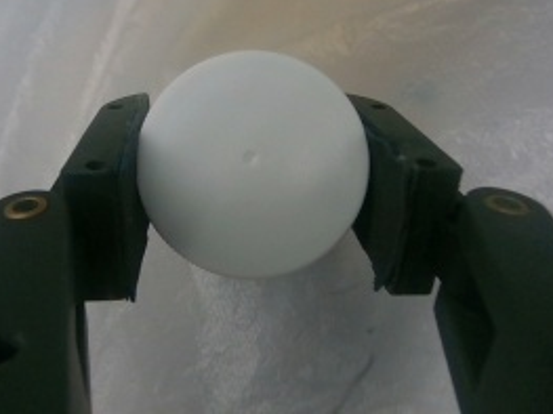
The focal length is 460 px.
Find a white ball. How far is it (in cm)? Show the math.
Location: (253, 158)
Edges: (253, 51), (253, 276)
Size in the image = 276 - 51 = 225 px
True size ≈ 4.8 cm
Distance from the camera = focal length * true size / size in the image = 460 * 4.8 / 225 = 9.8 cm
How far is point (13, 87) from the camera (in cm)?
19.4
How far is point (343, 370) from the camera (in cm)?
11.5
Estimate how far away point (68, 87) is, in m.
0.18
